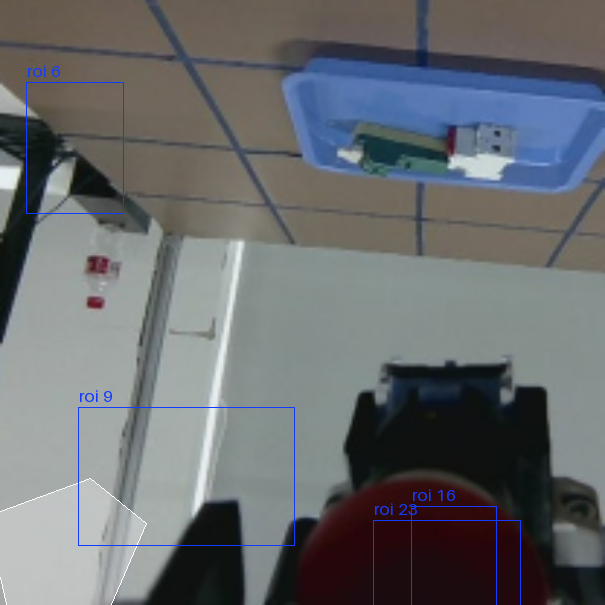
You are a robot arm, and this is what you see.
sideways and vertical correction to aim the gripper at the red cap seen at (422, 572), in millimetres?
left 11 mm, down 10 mm
